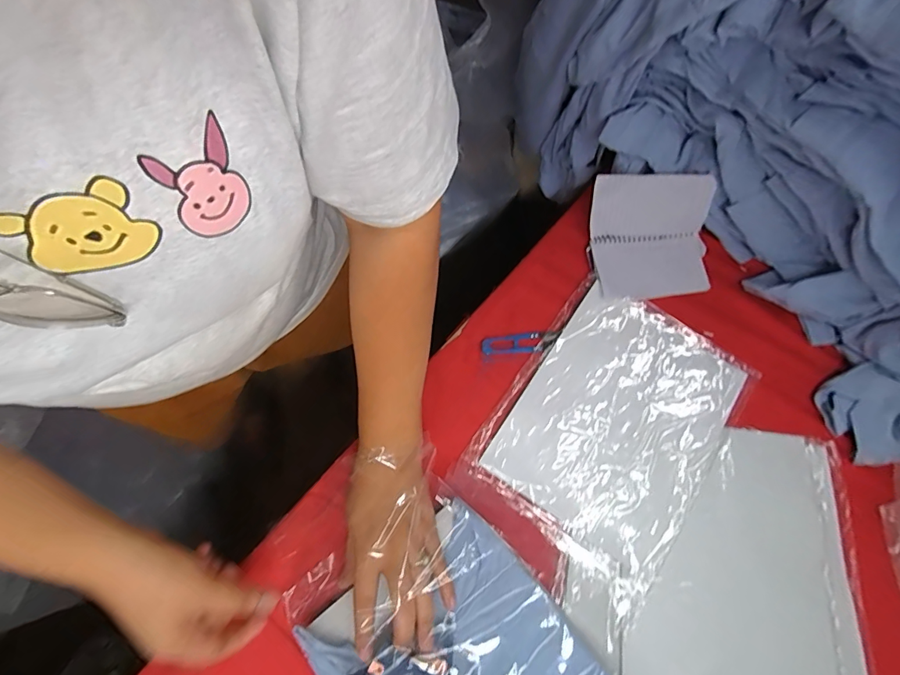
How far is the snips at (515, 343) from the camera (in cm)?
51.2
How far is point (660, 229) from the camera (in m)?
0.507
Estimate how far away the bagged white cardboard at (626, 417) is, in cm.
48.1
